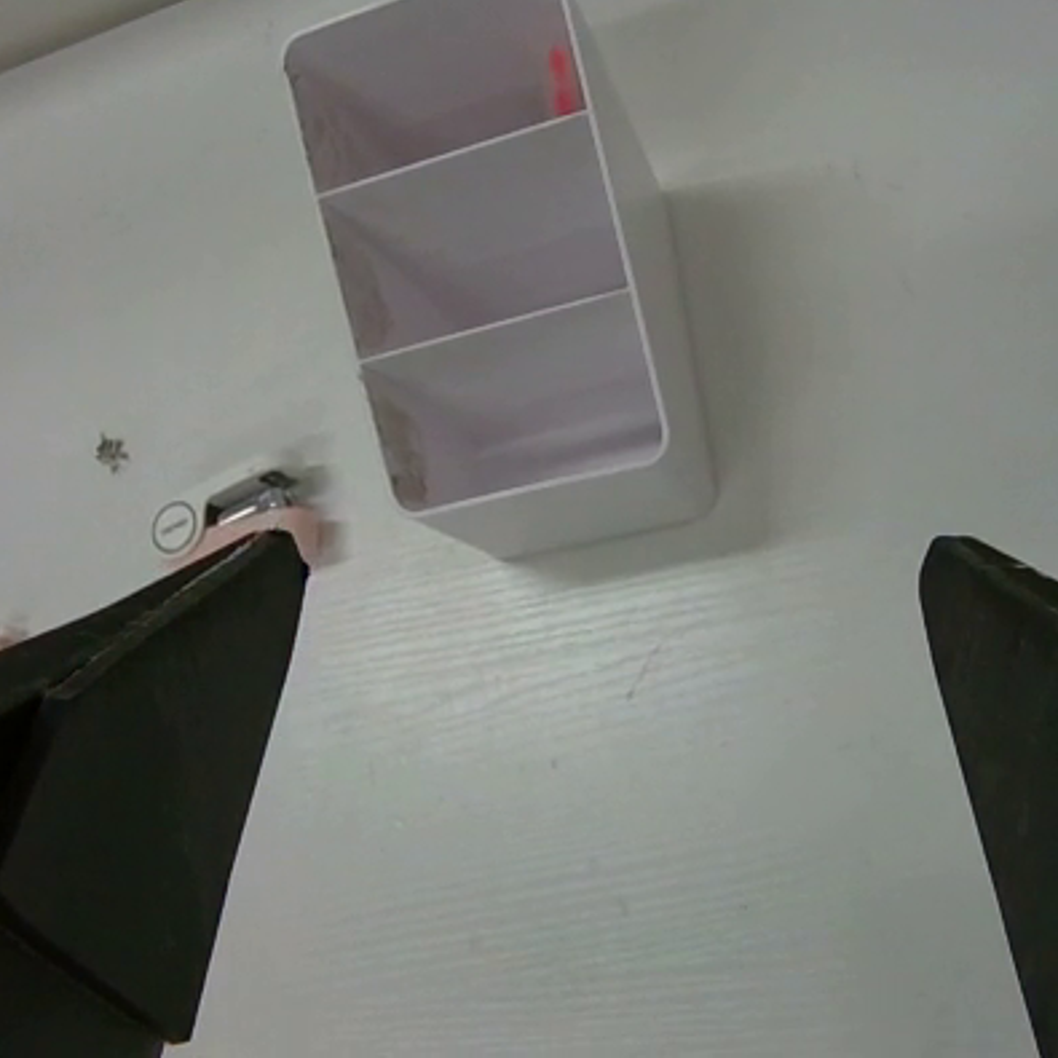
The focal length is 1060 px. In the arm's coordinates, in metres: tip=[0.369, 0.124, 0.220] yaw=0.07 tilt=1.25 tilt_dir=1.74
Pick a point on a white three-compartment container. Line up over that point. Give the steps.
White three-compartment container: at (496, 226)
Going straight down, the gripper lands at: (822, 711)
Gap right in the image ≈ -0.088 m
Gap up in the image ≈ 0.157 m
Image right, in the arm's axes = (cos(yaw), sin(yaw)) = (cos(0.07), sin(0.07)) = (0.998, 0.070)
Image up, in the arm's axes = (-sin(yaw), cos(yaw)) = (-0.070, 0.998)
Move = gap right * image right + gap up * image up = -0.088 * (0.998, 0.070) + 0.157 * (-0.070, 0.998) = (-0.099, 0.151) m
Target = tip + move = (0.369, 0.124) + (-0.099, 0.151) = (0.270, 0.275) m
Length of the move = sqrt((-0.099)^2 + 0.151^2) = 0.181 m
Lined up before the move (within 0.02 m)? 0.181 >= 0.02, so no
